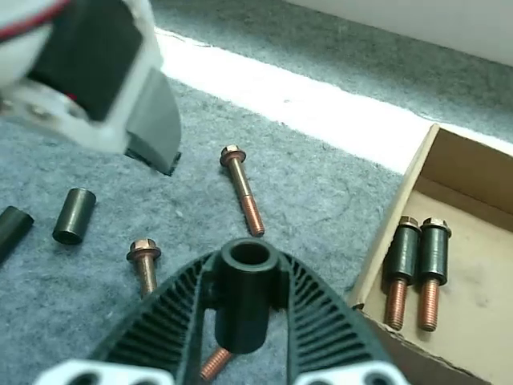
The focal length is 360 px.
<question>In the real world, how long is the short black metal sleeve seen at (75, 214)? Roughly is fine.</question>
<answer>4 cm.</answer>
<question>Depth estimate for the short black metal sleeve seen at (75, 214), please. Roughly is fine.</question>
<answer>23 cm.</answer>
